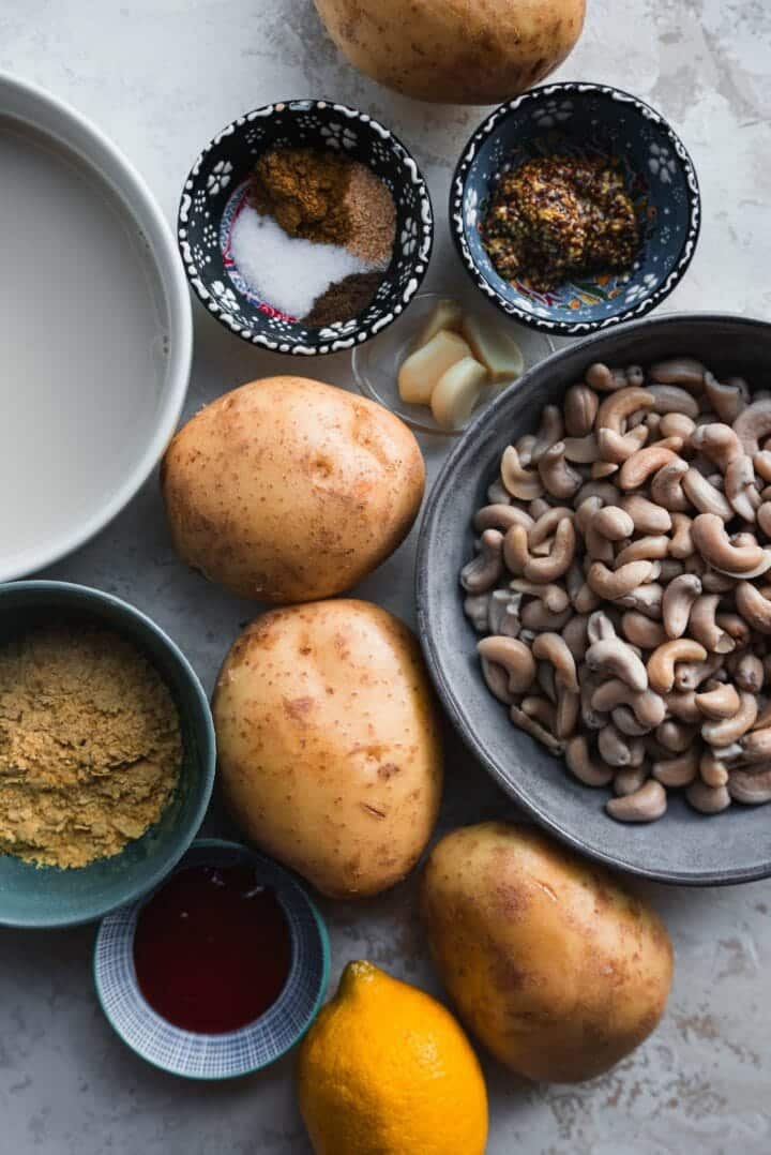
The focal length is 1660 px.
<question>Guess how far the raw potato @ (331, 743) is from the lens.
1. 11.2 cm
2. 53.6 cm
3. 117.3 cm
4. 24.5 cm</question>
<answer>2.</answer>
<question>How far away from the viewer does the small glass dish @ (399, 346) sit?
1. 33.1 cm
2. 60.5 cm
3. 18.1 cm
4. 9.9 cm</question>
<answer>2.</answer>
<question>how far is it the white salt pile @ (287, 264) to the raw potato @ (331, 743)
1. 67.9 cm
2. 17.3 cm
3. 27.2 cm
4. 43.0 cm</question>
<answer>2.</answer>
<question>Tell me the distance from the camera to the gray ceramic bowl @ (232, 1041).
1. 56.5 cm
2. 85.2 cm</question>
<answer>1.</answer>
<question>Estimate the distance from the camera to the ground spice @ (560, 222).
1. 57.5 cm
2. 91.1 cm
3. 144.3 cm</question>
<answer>1.</answer>
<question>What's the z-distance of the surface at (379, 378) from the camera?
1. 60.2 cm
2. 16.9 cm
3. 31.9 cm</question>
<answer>1.</answer>
